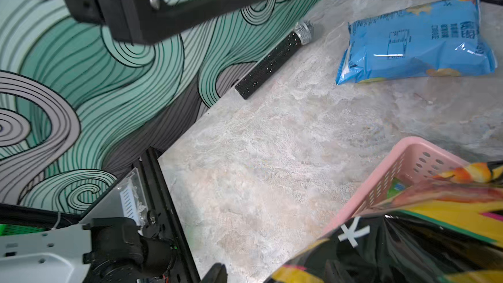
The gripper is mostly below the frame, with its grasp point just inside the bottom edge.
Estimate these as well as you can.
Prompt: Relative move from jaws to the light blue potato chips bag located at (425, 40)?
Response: right: 22.3 cm, then up: 11.1 cm, then forward: 27.0 cm

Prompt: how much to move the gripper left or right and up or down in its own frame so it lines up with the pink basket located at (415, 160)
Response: right: 18.5 cm, then down: 2.3 cm

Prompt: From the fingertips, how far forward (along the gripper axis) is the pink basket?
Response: 16.6 cm

